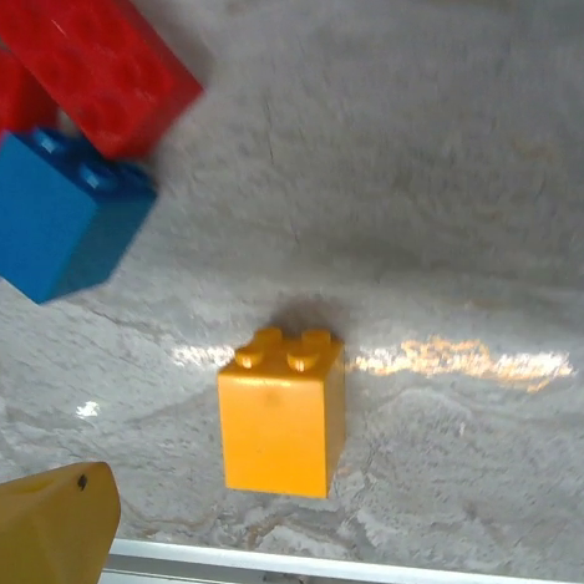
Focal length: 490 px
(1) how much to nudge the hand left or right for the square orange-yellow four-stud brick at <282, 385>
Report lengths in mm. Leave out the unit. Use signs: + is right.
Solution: -20
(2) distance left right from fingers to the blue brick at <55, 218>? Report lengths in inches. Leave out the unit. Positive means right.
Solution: -3
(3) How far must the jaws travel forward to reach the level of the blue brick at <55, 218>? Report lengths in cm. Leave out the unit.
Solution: 6
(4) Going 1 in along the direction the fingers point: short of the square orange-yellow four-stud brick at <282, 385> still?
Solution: Yep.
